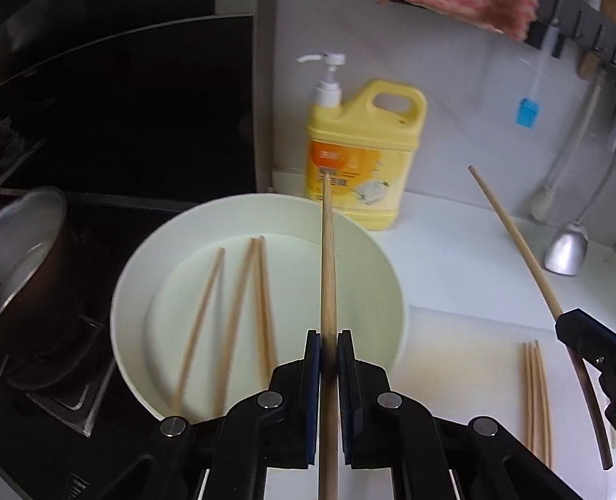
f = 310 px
Q1. farther from camera: point <333, 302> or point <428, 137>?
A1. point <428, 137>

Q2. Would you say point <332, 177> is behind point <246, 323>, depth-wise, from the camera's view?
A2. yes

Q3. Point <86, 426> is how far from the camera (m)?
A3. 0.232 m

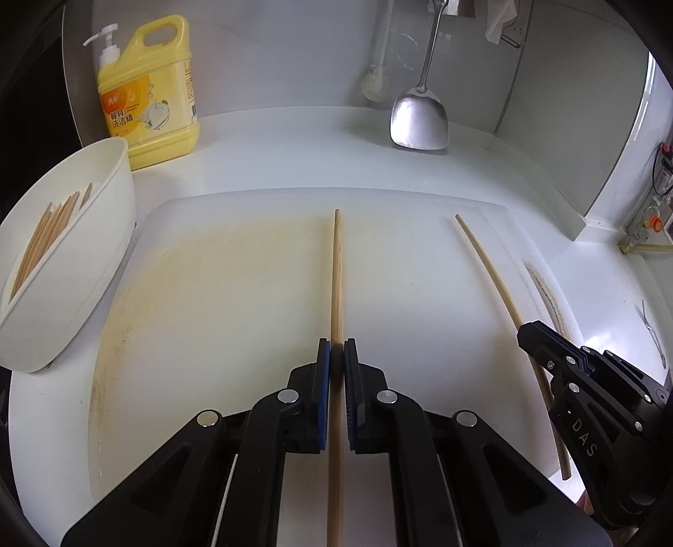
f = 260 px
Q4. farther from camera: point <390, 442> or point <451, 218>?
A4. point <451, 218>

Q5. Would you say point <423, 419> is behind point <504, 286>, depth-wise, from the camera's view?
A5. no

Q6. Point <308, 261> is how far from the camera (m)?
A6. 0.173 m

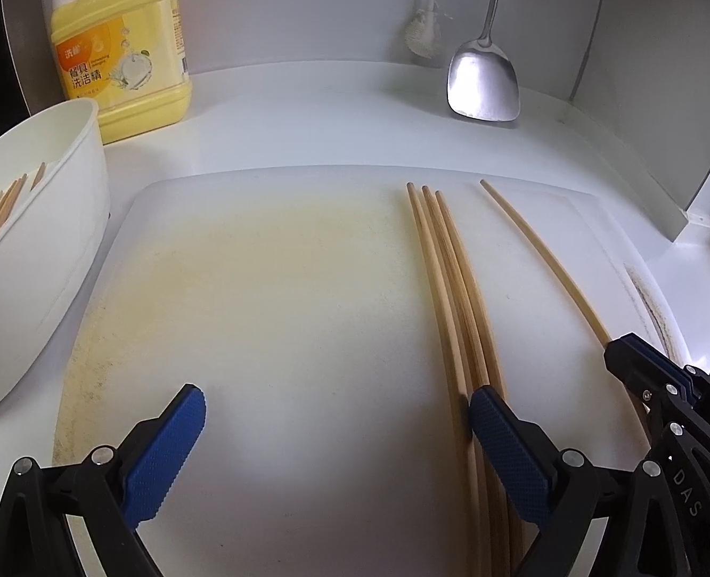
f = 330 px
Q7. farther from camera: point <86, 265> or point <460, 513>?
A7. point <86, 265>

Q8. Would you say point <396, 503> is behind point <448, 359>, depth-wise, from the camera's view?
A8. no

Q9. Point <333, 557> is how far from the camera (m)?
A9. 0.082 m

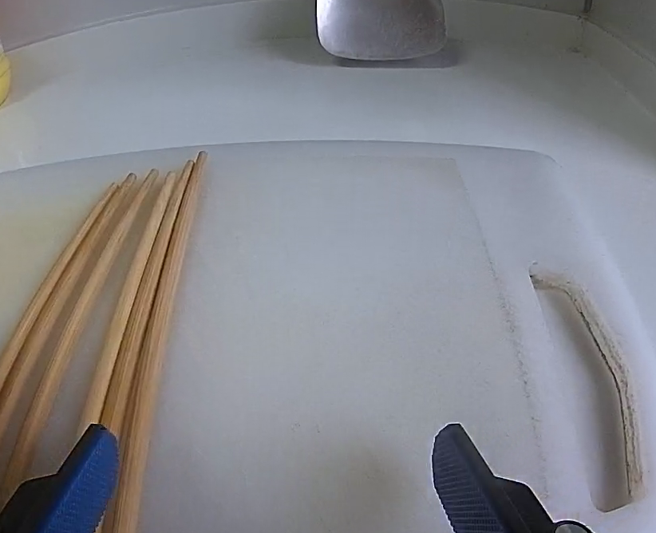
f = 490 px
Q10. farther from camera: point <79, 315> or point <309, 432>?
A10. point <79, 315>

Q11. Would you say point <57, 104> is behind point <503, 325>, depth-wise, from the camera's view?
A11. yes

Q12. Point <235, 432> is how far from the camera (m)?
A12. 0.132 m

